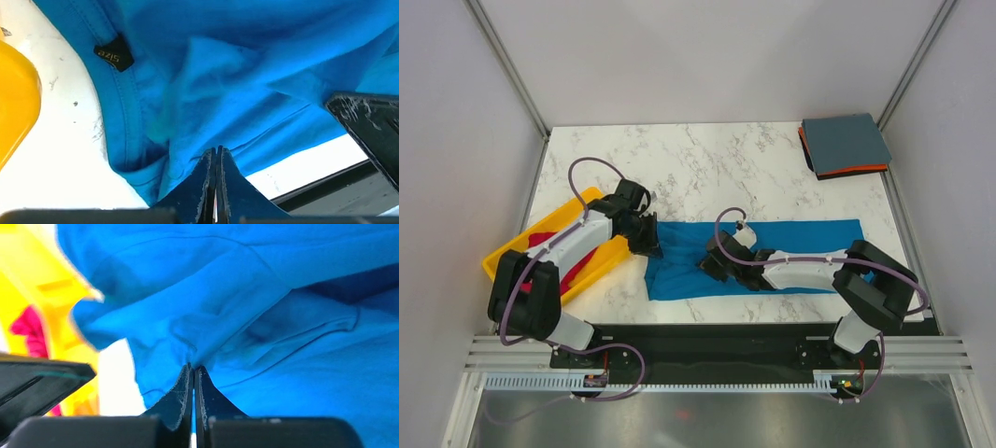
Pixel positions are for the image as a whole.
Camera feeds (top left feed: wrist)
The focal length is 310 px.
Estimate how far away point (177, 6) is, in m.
0.156
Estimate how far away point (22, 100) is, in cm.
9.7
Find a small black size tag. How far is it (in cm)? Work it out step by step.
Position in the image: (113, 52)
Edges: (108, 42), (123, 71)
Size in the image = √((123 − 108)² + (71 − 42)²) = 33 px
True size ≈ 1.6 cm
Depth = focal length × true size / size in the image = 310 × 1.6 / 33 = 15.0 cm
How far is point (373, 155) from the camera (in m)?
0.196
